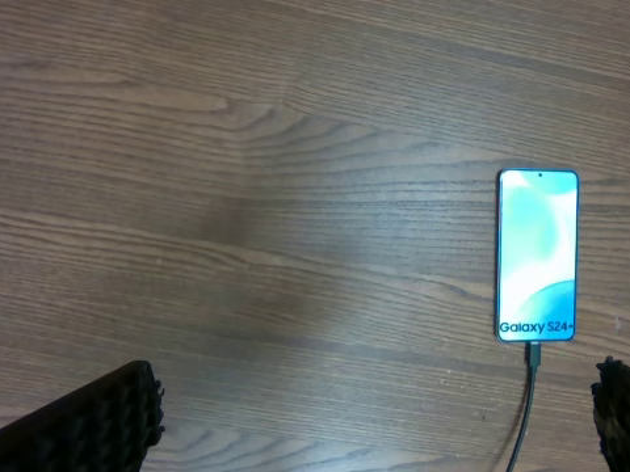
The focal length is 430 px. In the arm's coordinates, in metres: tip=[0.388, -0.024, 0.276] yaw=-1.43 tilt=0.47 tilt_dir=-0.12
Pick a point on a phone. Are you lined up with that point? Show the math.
Phone: pixel (537, 190)
Spot straight below the gripper: (324, 272)
Offset right in the picture ≈ 0.191 m
Offset up in the picture ≈ 0.076 m
Picture right, in the arm's axes = (cos(yaw), sin(yaw)) = (cos(-1.43), sin(-1.43)) = (0.140, -0.990)
Picture up, in the arm's axes = (-sin(yaw), cos(yaw)) = (0.990, 0.140)
Move = offset right × picture right + offset up × picture up = 0.191 × (0.140, -0.990) + 0.076 × (0.990, 0.140) = (0.102, -0.178) m
New position = tip + move = (0.388, -0.024) + (0.102, -0.178) = (0.490, -0.202) m
Distance to move = √(0.102² + (-0.178)²) = 0.205 m
Lined up (within 0.02 m)? 0.205 ≥ 0.02, so no
